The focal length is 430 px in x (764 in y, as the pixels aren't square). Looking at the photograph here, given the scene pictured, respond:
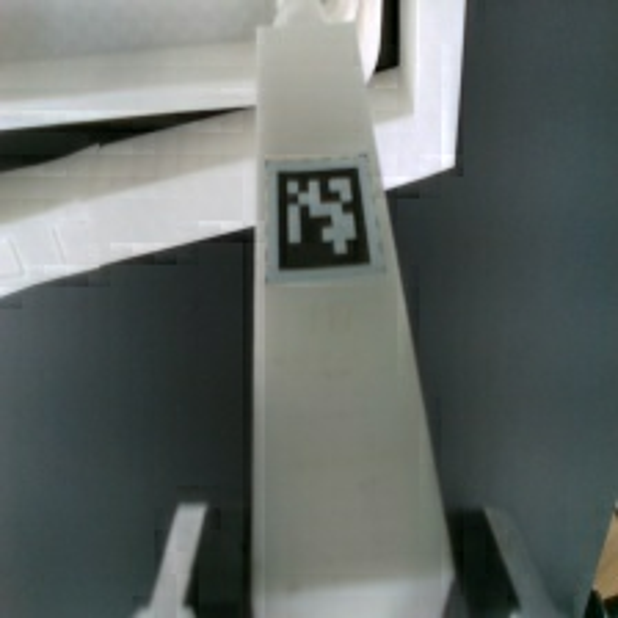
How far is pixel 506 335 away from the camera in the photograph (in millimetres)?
291

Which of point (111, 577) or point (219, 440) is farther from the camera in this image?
point (111, 577)

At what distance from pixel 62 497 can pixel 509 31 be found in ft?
1.074

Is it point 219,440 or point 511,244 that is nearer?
point 511,244

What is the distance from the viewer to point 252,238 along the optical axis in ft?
0.812

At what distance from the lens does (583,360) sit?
0.306m

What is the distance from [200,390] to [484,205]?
0.613ft

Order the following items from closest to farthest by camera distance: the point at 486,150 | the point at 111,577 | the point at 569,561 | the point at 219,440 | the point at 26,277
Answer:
1. the point at 26,277
2. the point at 486,150
3. the point at 219,440
4. the point at 111,577
5. the point at 569,561

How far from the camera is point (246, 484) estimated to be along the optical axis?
0.321 metres

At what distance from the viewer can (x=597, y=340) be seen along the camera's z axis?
0.985 feet

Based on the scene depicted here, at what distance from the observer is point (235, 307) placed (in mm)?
263

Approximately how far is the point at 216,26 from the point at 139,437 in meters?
0.171

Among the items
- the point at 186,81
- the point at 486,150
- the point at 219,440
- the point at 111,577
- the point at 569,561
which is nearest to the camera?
the point at 186,81

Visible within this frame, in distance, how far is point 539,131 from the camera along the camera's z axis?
238mm

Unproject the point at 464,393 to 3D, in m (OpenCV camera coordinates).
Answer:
(0.106, 0.035, 0.307)

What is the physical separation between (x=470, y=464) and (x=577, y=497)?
10.6cm

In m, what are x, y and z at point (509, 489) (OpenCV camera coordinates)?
(0.157, 0.084, 0.352)

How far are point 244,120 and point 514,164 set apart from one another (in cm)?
15.0

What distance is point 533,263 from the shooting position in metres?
0.271

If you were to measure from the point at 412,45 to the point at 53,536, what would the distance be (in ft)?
1.031

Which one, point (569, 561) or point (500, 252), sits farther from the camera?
point (569, 561)

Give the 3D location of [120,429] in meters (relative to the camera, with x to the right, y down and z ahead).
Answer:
(-0.128, 0.047, 0.290)

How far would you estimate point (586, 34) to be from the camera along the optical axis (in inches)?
8.70
